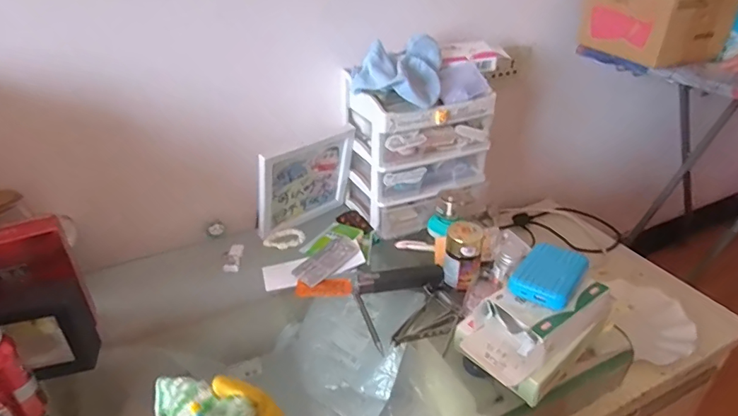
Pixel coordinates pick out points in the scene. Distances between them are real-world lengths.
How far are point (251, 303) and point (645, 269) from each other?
2.485 feet

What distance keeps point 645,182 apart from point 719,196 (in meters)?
0.599

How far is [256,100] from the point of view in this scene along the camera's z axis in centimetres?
84.2

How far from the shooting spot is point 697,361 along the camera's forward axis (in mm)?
739

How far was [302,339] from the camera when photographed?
2.924 feet

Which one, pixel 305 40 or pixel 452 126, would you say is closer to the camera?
pixel 452 126

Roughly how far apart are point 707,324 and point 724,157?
1051 millimetres

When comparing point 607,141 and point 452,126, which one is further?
point 607,141

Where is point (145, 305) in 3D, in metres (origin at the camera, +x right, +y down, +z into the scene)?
(-0.377, 0.164, 0.794)

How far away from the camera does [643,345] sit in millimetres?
821

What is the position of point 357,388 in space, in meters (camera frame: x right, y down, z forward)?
(-0.020, 0.302, 0.789)

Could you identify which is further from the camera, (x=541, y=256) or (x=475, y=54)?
(x=475, y=54)

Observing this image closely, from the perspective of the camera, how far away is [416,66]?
703 millimetres

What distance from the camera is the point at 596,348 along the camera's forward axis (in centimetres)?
61.0

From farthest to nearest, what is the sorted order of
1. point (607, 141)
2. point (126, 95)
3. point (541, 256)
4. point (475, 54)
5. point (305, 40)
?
point (607, 141)
point (305, 40)
point (475, 54)
point (126, 95)
point (541, 256)

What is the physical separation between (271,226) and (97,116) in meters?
0.295

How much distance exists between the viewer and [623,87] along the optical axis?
1079mm

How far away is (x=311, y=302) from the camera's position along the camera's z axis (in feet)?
2.985

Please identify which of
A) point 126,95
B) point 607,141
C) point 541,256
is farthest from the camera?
point 607,141

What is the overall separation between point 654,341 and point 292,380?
63.5 cm

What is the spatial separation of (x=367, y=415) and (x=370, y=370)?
70 mm

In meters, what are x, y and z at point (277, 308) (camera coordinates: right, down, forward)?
(-0.174, 0.190, 0.894)

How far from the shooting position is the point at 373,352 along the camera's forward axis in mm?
813
